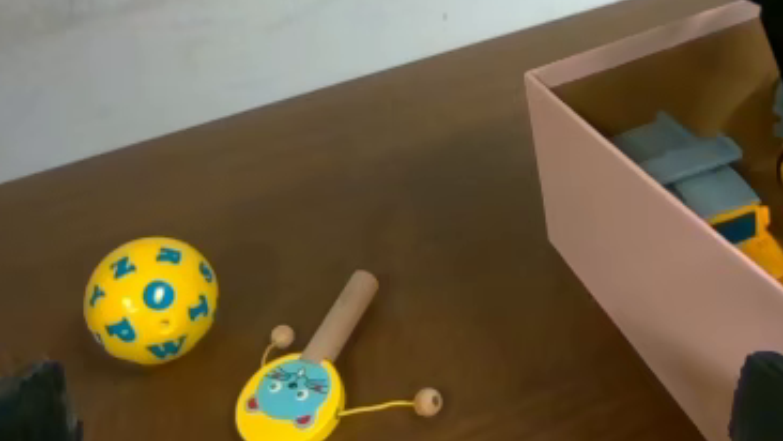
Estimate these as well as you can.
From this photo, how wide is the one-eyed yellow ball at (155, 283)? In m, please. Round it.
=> 0.06 metres
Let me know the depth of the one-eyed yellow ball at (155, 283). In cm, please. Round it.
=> 33 centimetres
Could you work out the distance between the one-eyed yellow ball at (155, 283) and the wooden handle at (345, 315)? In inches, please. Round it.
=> 4 inches
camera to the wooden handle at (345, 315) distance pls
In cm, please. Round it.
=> 35 centimetres
